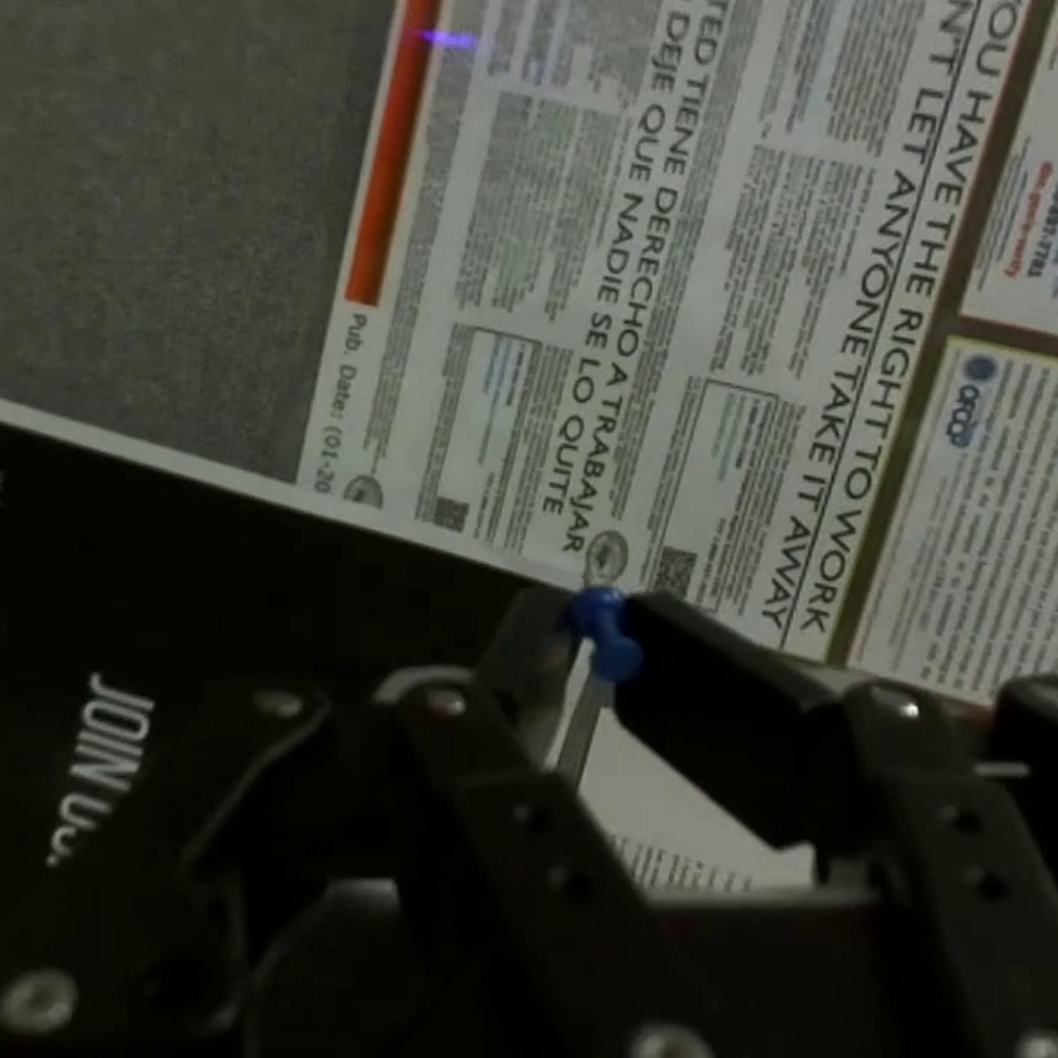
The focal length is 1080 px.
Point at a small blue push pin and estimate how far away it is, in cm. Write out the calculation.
Pixel: (595, 612)
Edge pixels: (588, 587), (620, 682)
Apparent size = sqrt((620 - 588)**2 + (682 - 587)**2) = 100 px
Real size ~ 1.5 cm
Depth = focal length * real size / apparent size = 1080 * 1.5 / 100 = 16.2 cm
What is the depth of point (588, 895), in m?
0.088
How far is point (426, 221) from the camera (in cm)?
29.2
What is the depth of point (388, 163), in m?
0.292
